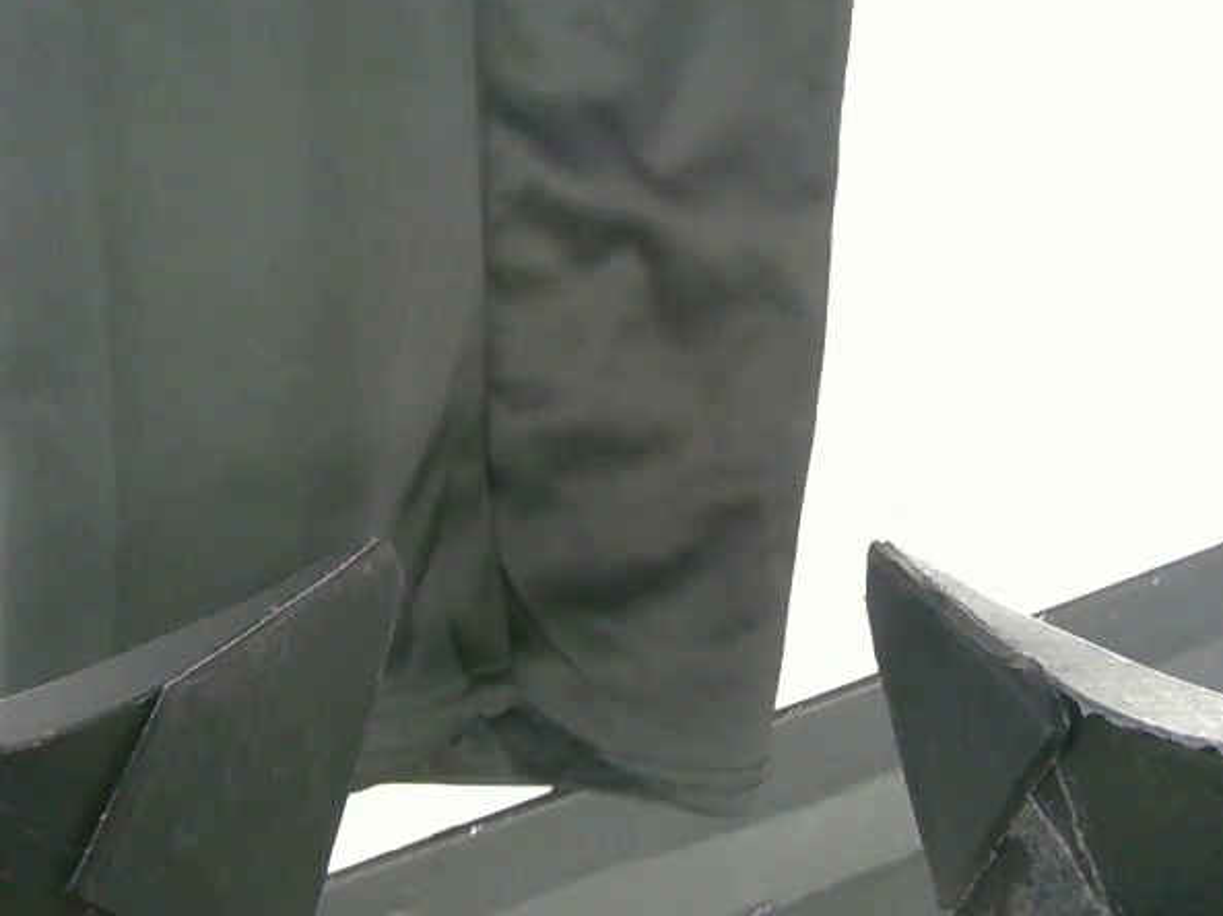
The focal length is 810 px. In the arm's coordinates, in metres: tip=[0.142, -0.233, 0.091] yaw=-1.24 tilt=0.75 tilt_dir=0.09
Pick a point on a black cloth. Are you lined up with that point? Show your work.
Black cloth: at (415, 236)
Going straight down, the gripper lands at: (578, 480)
Error right in the picture ≈ -0.041 m
Error up in the picture ≈ 0.066 m
Picture right, in the arm's axes = (cos(yaw), sin(yaw)) = (cos(-1.24), sin(-1.24)) = (0.325, -0.946)
Picture up, in the arm's axes = (-sin(yaw), cos(yaw)) = (0.946, 0.325)
Move = error right * picture right + error up * picture up = -0.041 * (0.325, -0.946) + 0.066 * (0.946, 0.325) = (0.049, 0.060) m
Goal = tip + move = (0.142, -0.233) + (0.049, 0.060) = (0.191, -0.173) m
Length of the move = sqrt(0.049^2 + 0.060^2) = 0.077 m
Lined up (within 0.02 m)? 0.077 >= 0.02, so no
